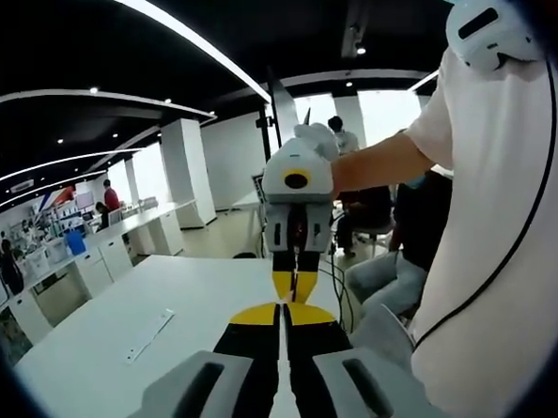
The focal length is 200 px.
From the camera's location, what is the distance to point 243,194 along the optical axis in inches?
200.85

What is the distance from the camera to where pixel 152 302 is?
653 mm

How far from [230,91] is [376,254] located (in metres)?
4.03

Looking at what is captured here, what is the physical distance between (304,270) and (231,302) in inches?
22.43

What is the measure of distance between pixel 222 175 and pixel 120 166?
11.893 feet

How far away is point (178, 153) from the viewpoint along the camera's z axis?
4048mm

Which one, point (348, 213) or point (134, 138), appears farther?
point (134, 138)

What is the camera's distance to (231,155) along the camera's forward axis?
493.4 cm

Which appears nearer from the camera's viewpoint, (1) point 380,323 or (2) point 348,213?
(1) point 380,323

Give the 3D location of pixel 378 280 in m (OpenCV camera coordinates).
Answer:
(0.537, 0.387, 0.932)

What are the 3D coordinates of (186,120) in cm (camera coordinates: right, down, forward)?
(-219.4, -209.4, 401.2)

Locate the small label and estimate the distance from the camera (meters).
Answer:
(149, 334), 0.469 meters

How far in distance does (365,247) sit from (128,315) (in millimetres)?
2315

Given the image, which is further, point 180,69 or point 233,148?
point 233,148

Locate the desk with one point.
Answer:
[115,350]

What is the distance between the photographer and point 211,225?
4.39 m

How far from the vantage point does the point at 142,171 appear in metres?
4.82

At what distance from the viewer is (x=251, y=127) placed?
4692 mm

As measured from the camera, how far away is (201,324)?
1.775 ft
